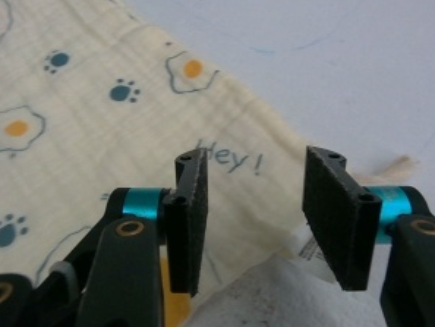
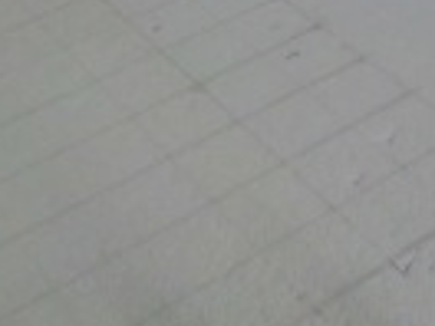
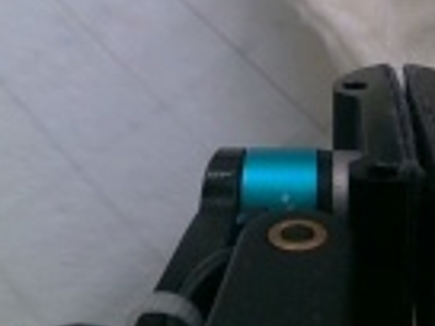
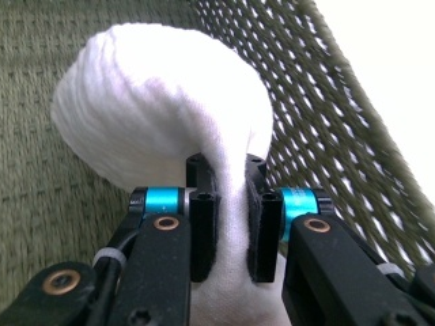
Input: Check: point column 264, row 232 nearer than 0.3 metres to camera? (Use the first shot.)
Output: Yep
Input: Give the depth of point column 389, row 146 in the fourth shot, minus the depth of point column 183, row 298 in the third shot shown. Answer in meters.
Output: 0.078 metres
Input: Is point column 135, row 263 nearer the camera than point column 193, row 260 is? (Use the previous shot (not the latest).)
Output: Nope
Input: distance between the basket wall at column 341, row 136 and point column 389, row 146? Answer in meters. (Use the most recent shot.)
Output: 0.026 metres
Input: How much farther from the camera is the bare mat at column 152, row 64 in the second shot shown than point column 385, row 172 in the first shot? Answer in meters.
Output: 0.092 metres
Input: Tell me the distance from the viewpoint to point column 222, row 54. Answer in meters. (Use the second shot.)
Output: 0.230 metres
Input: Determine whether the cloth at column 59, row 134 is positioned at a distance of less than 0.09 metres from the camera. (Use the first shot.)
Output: Nope
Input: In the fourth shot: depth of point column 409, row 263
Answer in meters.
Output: 0.146 metres
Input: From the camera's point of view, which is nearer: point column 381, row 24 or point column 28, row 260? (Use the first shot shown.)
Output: Point column 28, row 260
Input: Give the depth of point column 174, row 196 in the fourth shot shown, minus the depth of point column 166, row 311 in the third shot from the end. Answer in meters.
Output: -0.081 metres
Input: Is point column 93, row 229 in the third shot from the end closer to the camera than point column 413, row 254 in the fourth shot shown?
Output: Nope
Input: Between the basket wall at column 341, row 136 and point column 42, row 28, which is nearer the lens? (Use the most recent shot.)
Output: The basket wall at column 341, row 136
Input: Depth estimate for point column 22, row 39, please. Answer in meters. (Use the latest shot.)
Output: 0.227 metres
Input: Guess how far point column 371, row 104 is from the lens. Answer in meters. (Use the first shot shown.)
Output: 0.149 metres
